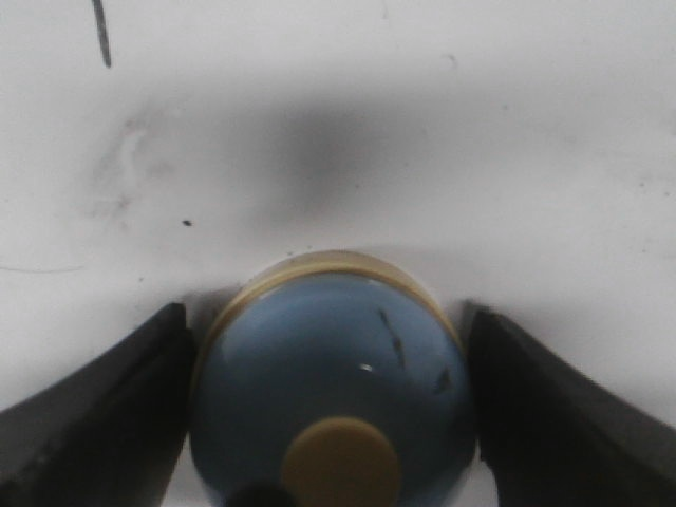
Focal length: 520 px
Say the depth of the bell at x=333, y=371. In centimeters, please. approximately 9.0 cm
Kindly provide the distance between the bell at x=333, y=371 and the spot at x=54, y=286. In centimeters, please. approximately 7.7 cm
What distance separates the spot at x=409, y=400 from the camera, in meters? approximately 0.092 m
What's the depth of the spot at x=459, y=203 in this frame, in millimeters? approximately 127 mm
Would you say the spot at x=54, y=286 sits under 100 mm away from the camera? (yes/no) no
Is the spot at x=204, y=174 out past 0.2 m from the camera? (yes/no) no
